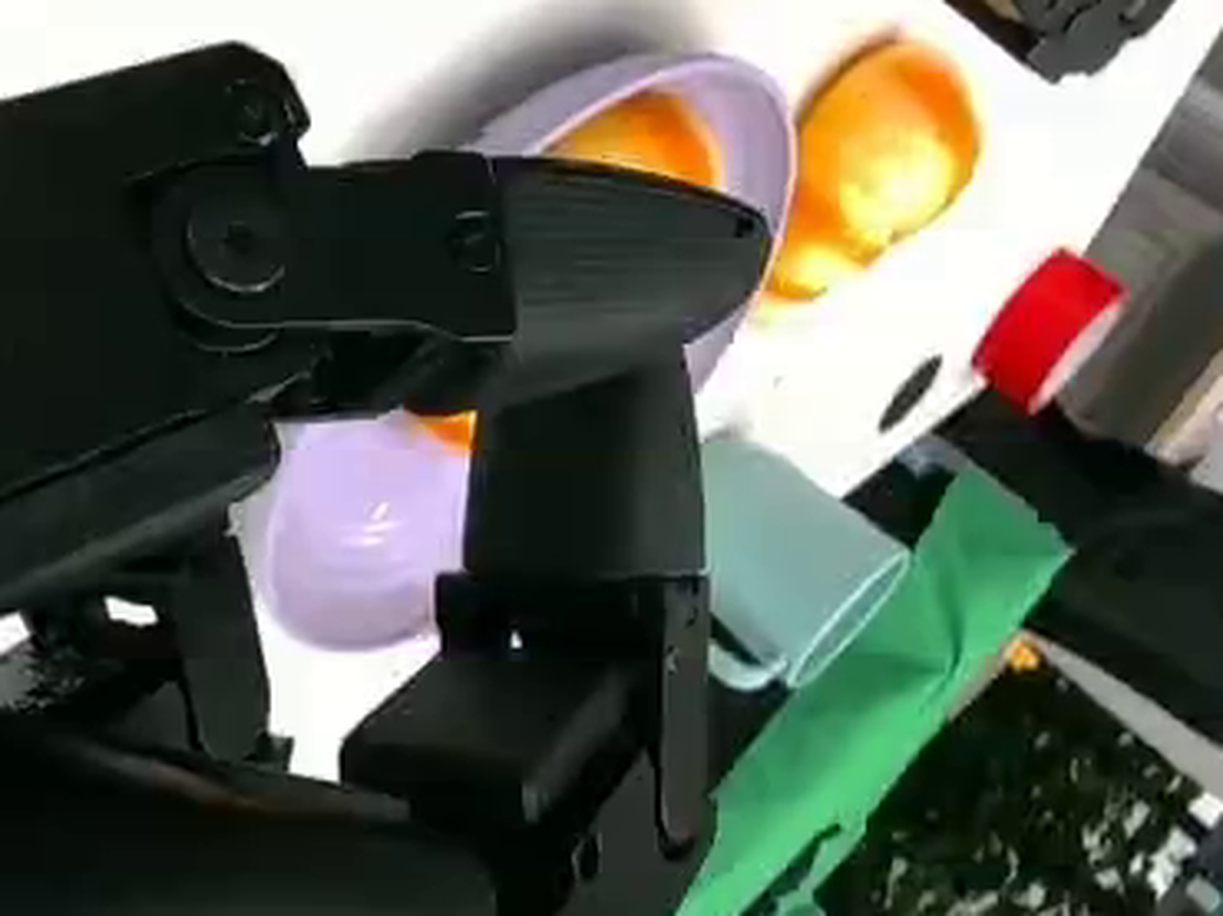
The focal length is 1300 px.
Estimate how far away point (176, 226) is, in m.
0.077
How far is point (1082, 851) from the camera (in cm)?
414.7
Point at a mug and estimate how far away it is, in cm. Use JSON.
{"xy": [798, 563], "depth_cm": 53.5}
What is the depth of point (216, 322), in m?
0.077
